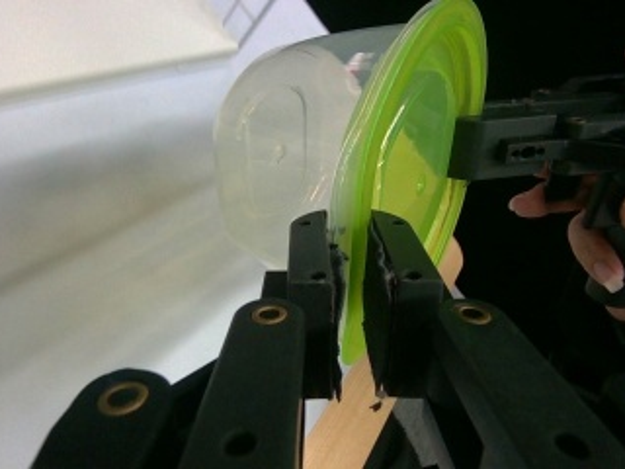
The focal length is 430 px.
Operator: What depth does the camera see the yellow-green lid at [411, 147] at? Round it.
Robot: 16 centimeters
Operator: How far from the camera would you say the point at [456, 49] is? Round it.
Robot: 14 centimeters
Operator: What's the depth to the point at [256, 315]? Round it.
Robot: 7 centimeters
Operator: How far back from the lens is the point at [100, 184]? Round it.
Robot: 22 centimeters
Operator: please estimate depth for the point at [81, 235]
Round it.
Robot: 20 centimeters
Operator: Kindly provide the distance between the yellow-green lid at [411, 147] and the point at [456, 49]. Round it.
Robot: 4 centimeters
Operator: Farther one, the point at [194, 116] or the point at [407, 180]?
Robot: The point at [194, 116]
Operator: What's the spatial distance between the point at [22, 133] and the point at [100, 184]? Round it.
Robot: 4 centimeters
